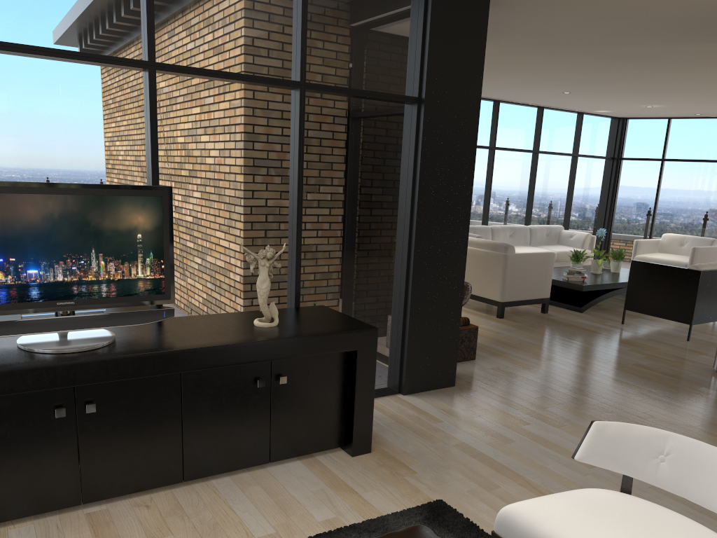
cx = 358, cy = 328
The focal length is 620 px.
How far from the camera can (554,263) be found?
31.8ft

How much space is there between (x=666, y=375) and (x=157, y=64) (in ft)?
15.0

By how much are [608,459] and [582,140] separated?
381 inches

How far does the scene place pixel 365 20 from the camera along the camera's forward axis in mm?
3759

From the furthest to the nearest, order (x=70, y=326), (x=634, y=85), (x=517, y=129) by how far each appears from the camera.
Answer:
(x=517, y=129)
(x=634, y=85)
(x=70, y=326)

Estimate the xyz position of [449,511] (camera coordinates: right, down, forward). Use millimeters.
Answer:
(436, 872, 2952)

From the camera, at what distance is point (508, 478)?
332cm

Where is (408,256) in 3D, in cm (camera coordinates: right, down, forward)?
(35, -50, 428)

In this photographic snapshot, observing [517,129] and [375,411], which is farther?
[517,129]

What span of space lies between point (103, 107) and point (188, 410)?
1583 millimetres

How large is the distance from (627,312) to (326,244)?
534cm

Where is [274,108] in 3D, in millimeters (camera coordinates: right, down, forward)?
(-489, -1274, 3581)

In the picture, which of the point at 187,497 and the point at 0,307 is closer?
the point at 0,307

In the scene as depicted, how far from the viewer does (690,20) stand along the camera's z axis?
4.48 metres

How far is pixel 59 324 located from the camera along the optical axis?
2.79m

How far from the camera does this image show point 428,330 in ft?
14.7

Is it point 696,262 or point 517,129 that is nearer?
point 696,262

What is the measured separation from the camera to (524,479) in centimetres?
332

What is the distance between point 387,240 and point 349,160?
0.61 m

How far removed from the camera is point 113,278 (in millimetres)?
2861

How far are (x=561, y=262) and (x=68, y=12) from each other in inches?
324

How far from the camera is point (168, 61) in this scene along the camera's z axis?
3.22m

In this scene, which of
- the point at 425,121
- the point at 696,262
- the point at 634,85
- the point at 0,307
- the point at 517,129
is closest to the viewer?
the point at 0,307
